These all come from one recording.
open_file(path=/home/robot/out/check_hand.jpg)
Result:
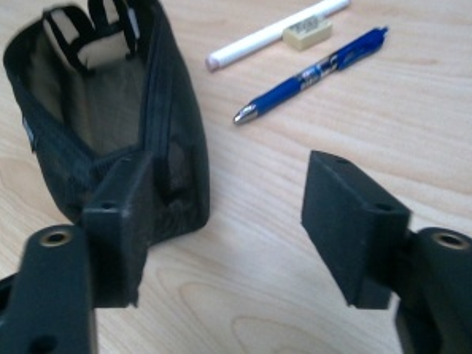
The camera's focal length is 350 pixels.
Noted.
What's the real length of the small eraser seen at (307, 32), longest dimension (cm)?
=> 3.6
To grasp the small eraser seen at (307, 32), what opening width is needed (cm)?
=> 2.2
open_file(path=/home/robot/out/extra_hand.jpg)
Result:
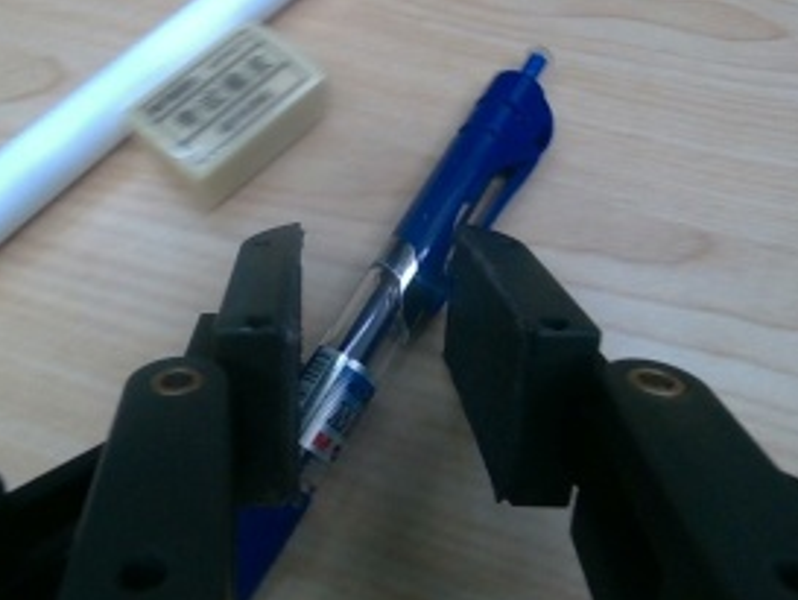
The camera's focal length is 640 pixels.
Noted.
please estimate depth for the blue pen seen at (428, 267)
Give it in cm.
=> 9.5
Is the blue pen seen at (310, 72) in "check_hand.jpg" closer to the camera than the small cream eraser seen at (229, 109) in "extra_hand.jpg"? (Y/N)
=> N
